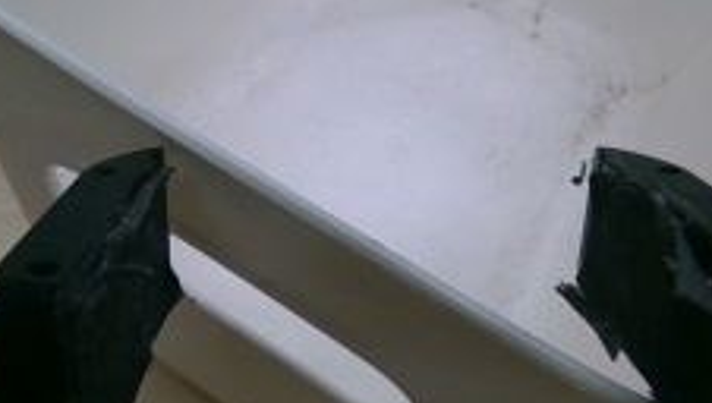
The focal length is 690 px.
### Is the surface at 704,357 further away from the camera than the bin at 411,70? Return a boolean.
false

### Is the surface at 644,269 further away from the camera than the surface at 480,86? Return a boolean.
false

### Is the surface at 190,351 further away from the camera than the surface at 92,218? Return a boolean.
true

### Say whether the surface at 534,165 is located less than 71 cm from the camera that shot this. Return a boolean.
true

### I want to know how far the surface at 341,58 is from the camera. I need it in cm.
29.5 cm

